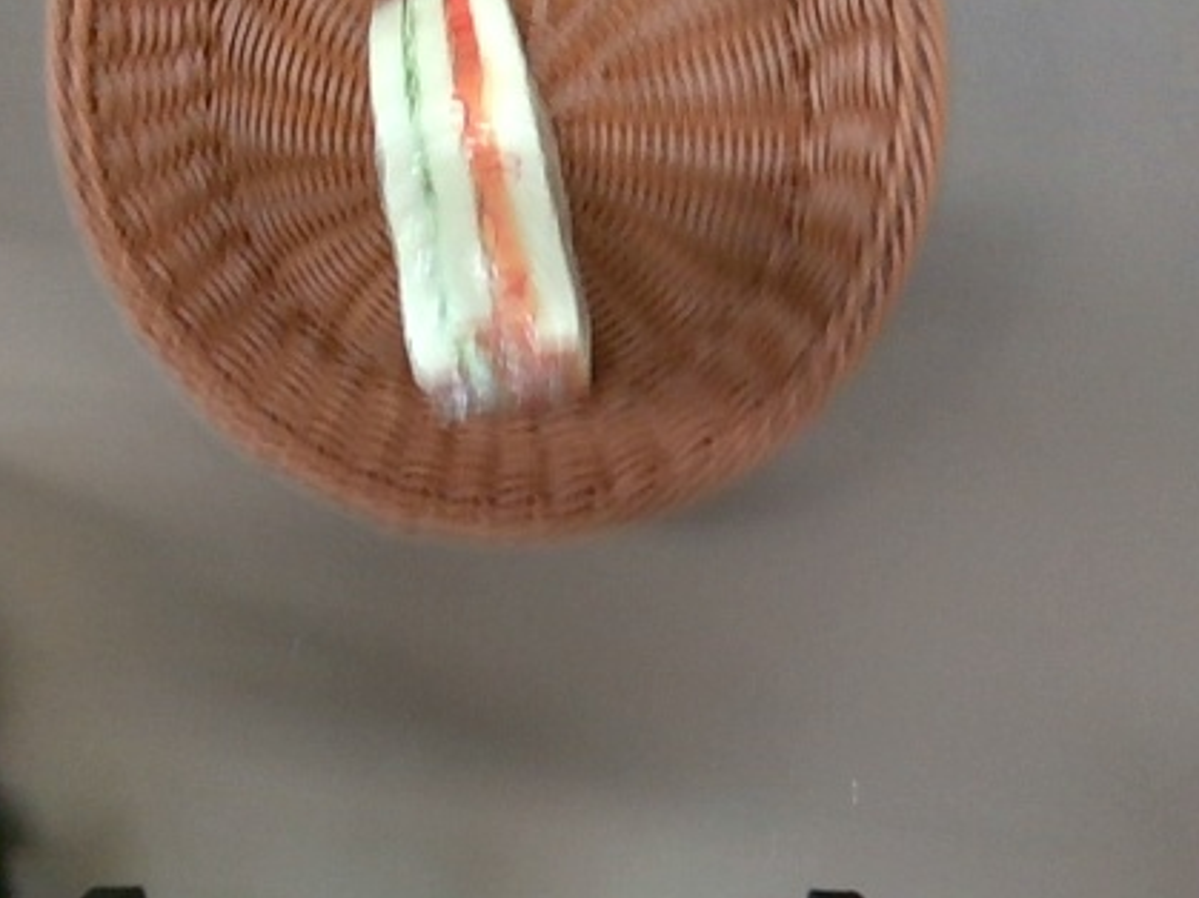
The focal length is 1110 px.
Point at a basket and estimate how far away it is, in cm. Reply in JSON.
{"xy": [791, 281], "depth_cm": 40.7}
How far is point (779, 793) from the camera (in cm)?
53.5
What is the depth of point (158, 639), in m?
0.541
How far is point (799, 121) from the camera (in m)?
0.393
